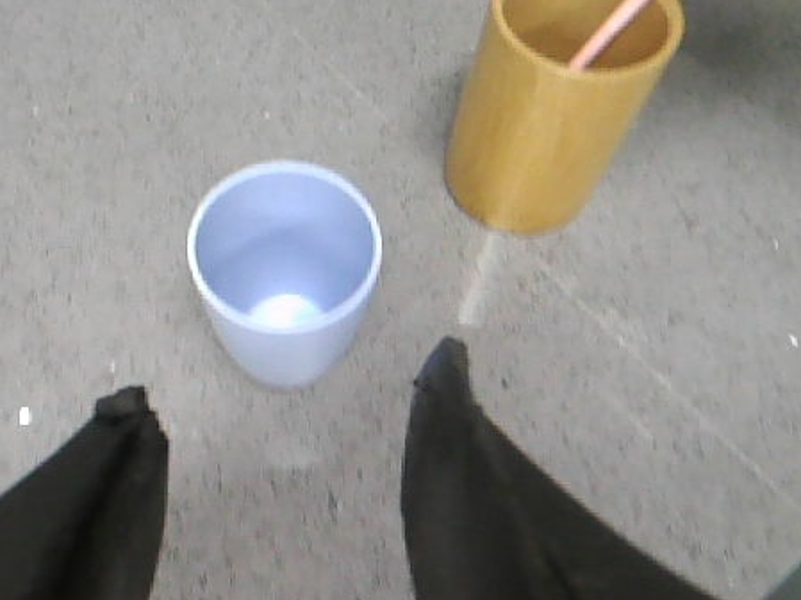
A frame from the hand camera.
Q: Not the length, the width: how wide is the blue cup?
A: 7.4 cm
Q: For this image, determine the depth of the blue cup.
A: 41.3 cm
